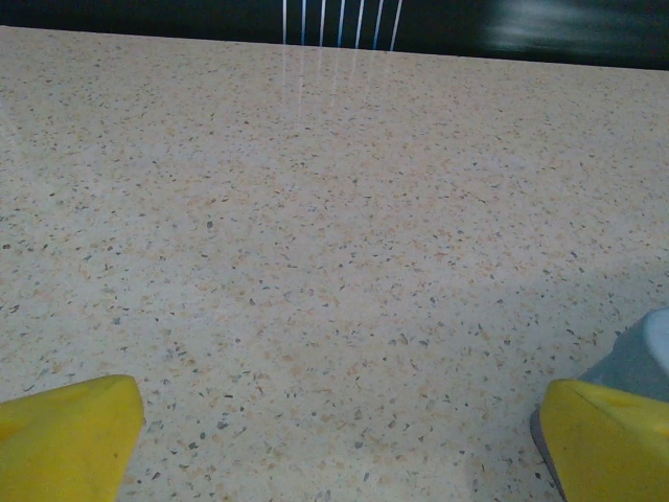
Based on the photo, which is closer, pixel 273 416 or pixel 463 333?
pixel 273 416

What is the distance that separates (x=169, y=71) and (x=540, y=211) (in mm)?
310

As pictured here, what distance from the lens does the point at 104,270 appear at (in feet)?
0.658

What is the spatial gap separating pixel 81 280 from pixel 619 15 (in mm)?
544

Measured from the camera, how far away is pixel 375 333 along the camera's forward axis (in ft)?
0.627

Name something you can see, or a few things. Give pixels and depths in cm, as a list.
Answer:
- tin (643,361): 11.3 cm

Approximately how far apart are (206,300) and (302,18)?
32.7cm

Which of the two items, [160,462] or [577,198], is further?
[577,198]

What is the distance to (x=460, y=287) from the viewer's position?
0.214 m

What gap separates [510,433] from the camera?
166 mm

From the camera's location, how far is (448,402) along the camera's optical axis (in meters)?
0.172

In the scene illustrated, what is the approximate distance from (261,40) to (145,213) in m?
0.268

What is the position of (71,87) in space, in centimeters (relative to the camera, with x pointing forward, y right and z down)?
(30.9, -20.2, -12.5)

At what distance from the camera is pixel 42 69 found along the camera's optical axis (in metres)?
0.323

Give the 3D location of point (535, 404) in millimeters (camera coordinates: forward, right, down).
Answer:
(175, 87, 67)

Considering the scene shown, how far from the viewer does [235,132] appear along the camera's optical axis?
289mm

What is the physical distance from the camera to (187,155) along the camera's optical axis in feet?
0.876

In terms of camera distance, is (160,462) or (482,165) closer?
(160,462)
